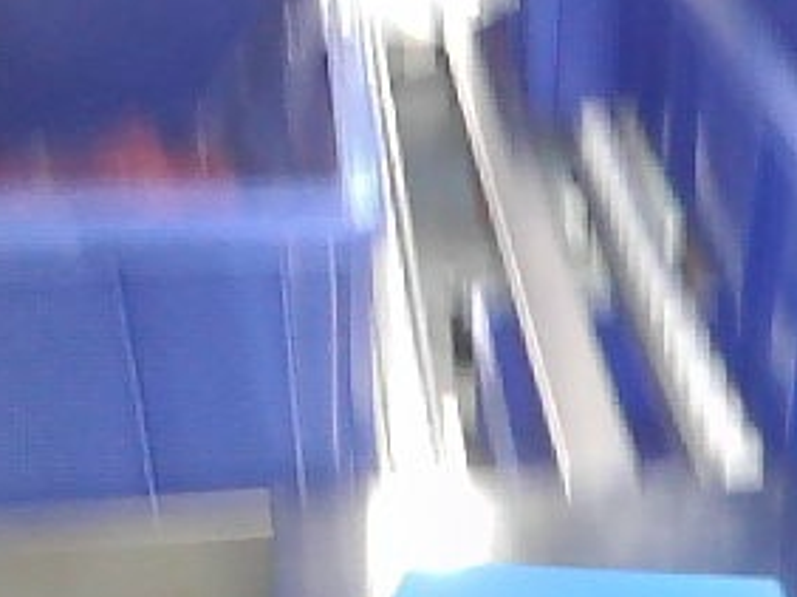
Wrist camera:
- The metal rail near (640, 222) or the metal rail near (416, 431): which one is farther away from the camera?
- the metal rail near (640, 222)
